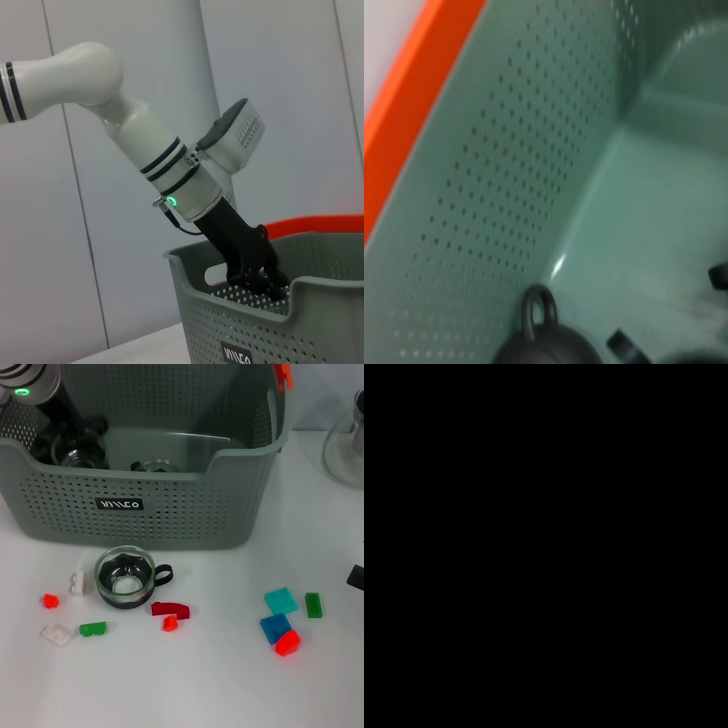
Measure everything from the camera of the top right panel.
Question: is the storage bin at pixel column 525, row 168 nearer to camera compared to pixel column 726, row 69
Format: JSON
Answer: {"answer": true}

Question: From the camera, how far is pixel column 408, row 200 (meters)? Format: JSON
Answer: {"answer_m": 0.220}

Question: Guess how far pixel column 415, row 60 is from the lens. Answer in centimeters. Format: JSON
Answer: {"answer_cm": 19.8}

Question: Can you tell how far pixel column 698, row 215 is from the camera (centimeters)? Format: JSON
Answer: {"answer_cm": 31.0}

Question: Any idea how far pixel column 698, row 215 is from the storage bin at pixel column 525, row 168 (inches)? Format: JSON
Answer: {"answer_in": 4.7}

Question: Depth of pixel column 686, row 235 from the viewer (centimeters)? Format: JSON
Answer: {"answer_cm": 31.0}

